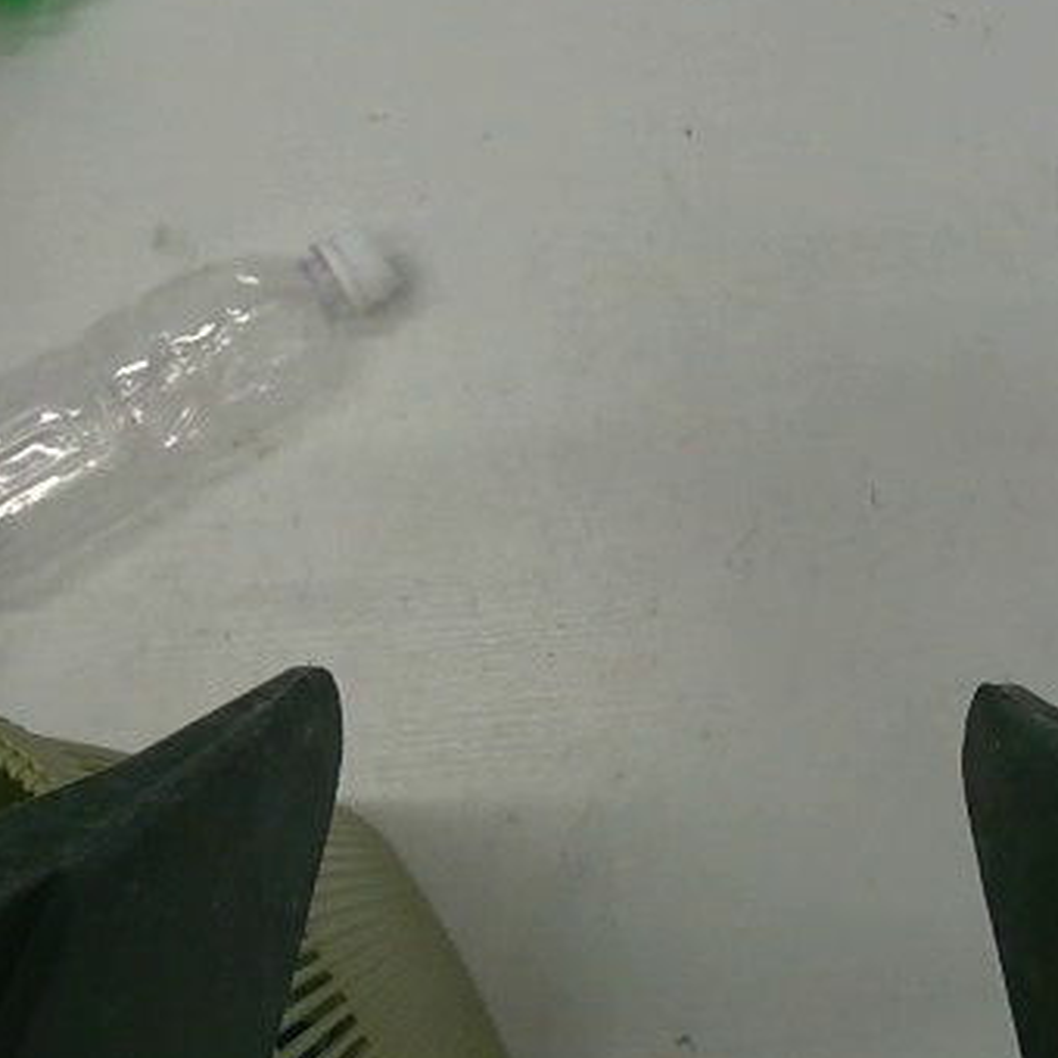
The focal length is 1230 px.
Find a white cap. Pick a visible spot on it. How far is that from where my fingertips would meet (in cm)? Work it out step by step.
Where the fingertips would meet: at (650, 704), depth ≈ 14.9 cm
White cap: at (353, 256), depth ≈ 47.3 cm
Forward = object depth − fingertip depth = 47.3 − 14.9 = 32.4 cm
Right of the fingertips ≈ -12.1 cm
Down from the fingertips ≈ -13.2 cm
Distance = √(forward² + right² + down²) = √(32.4² + (-12.1)² + (-13.2)²) = 37.0 cm
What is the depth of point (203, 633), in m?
0.483
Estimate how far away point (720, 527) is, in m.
0.495
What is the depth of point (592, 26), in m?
0.535
